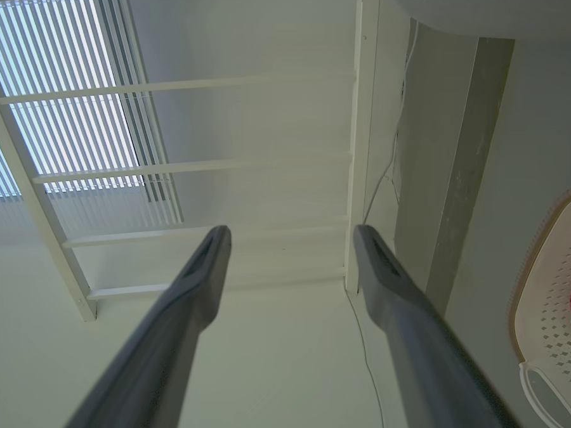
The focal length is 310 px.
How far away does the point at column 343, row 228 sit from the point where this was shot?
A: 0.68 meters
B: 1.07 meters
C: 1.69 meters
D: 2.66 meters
B
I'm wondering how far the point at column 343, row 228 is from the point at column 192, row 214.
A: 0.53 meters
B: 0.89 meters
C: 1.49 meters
A
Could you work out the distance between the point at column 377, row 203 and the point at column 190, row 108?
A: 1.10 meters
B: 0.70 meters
B
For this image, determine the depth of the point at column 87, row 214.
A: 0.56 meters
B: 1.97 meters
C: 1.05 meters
C
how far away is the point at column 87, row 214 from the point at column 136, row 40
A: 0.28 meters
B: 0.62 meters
B
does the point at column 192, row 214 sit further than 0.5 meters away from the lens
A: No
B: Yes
B
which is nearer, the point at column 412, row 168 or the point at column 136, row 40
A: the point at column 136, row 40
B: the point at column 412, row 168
A
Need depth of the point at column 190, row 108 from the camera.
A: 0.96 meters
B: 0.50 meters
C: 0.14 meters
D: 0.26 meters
A
